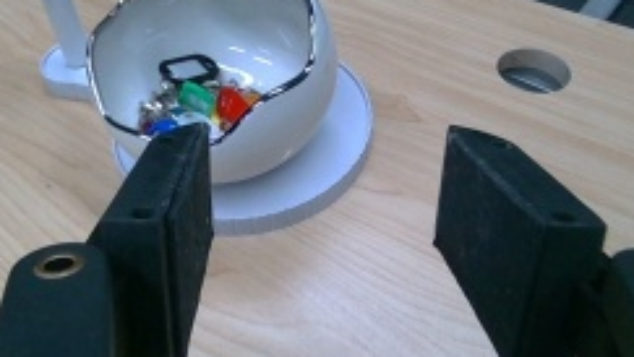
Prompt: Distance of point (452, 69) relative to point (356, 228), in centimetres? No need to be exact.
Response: about 16 cm

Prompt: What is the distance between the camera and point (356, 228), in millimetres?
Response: about 327 mm

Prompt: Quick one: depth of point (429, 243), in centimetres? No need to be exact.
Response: about 32 cm

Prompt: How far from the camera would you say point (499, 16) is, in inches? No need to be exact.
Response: about 18 in

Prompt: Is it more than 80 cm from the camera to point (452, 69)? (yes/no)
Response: no

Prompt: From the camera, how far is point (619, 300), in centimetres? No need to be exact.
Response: about 7 cm

